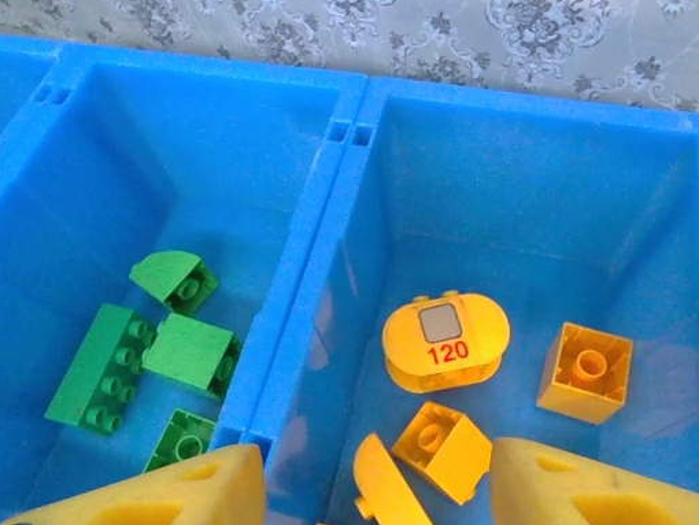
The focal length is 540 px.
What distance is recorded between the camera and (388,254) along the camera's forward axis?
1.020ft

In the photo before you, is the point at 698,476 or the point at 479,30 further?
the point at 479,30

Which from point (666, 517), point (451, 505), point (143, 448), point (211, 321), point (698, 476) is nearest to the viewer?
point (666, 517)

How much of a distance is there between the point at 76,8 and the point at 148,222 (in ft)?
0.766

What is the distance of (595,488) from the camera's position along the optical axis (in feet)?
0.230

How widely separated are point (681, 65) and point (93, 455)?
1.211ft

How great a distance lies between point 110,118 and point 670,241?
0.930 ft

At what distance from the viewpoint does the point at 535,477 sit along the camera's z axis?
0.241 feet

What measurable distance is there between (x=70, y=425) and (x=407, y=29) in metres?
0.287

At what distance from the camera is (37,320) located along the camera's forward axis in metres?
0.271

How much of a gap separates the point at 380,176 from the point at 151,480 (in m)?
0.195

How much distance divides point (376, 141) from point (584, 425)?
0.174m

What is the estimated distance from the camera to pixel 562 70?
0.983ft

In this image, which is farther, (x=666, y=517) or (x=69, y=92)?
(x=69, y=92)

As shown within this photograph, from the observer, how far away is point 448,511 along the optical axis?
0.832 ft

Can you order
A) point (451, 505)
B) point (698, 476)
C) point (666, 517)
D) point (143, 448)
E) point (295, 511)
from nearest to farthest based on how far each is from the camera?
1. point (666, 517)
2. point (698, 476)
3. point (295, 511)
4. point (451, 505)
5. point (143, 448)

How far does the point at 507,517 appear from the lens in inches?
3.22

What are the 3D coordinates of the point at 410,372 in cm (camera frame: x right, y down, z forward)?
(3.0, 5.3, 25.8)

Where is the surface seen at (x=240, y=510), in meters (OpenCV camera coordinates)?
(-0.016, 0.037, 0.081)

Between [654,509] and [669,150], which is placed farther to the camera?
[669,150]

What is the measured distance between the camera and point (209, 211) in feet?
1.169

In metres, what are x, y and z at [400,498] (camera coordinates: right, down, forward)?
(0.023, 0.103, 0.231)

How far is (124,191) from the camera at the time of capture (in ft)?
1.043
